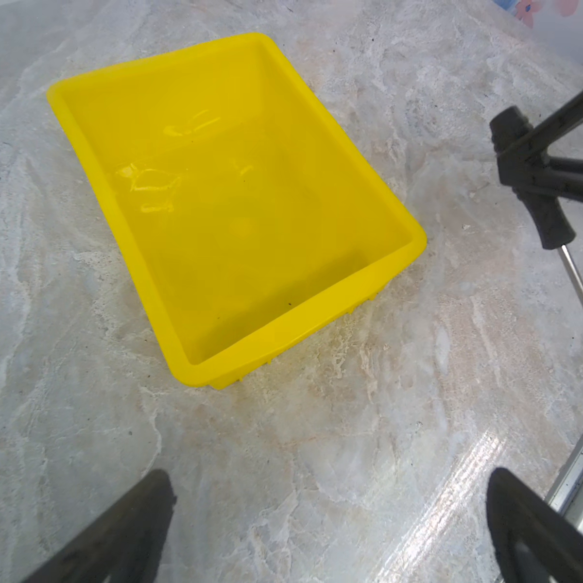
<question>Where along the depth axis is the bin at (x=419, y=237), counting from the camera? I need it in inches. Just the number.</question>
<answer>8.8</answer>
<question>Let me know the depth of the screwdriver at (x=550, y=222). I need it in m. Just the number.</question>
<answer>0.173</answer>
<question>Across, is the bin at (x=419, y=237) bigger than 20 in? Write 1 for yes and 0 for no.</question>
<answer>0</answer>
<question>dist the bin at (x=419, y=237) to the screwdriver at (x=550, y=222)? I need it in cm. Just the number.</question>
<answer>7.6</answer>
